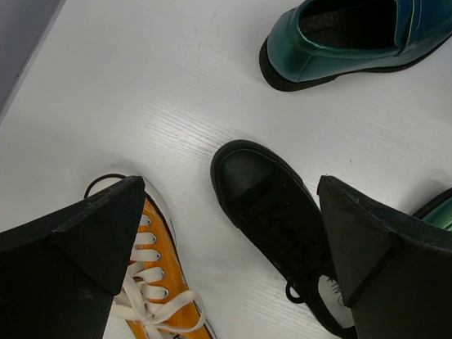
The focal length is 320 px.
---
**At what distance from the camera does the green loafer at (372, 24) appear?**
35.2 cm

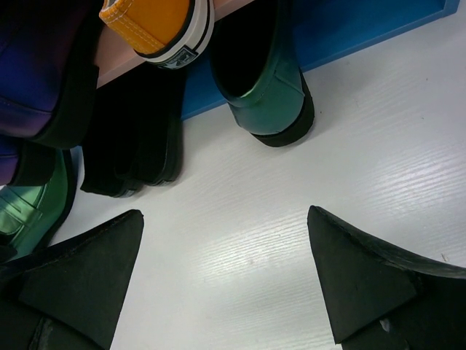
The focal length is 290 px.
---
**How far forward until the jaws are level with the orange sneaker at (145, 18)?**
11.2 cm

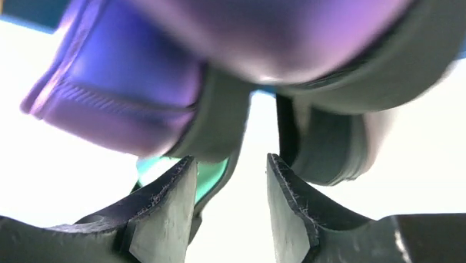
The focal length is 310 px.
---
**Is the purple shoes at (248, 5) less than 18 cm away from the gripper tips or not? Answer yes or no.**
Yes

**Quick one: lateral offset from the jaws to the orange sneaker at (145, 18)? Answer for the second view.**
Left: 5.0 cm

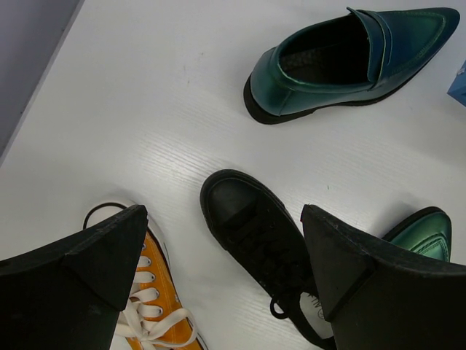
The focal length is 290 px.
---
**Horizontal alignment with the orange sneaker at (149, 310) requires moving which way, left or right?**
Left

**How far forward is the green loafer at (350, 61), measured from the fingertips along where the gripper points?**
23.8 cm

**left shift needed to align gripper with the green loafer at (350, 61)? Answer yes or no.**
No

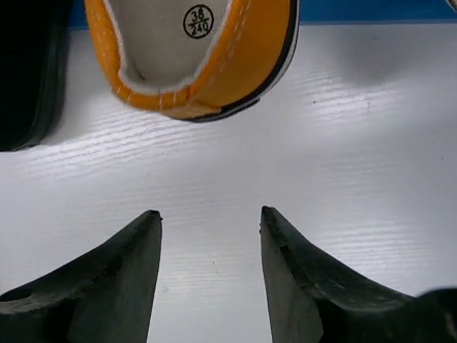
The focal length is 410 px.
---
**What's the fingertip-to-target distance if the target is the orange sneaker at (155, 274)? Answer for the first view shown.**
19.0 cm

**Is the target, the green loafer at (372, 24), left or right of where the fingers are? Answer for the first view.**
Right

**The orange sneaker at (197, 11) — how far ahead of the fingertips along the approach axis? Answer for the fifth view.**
3.9 cm

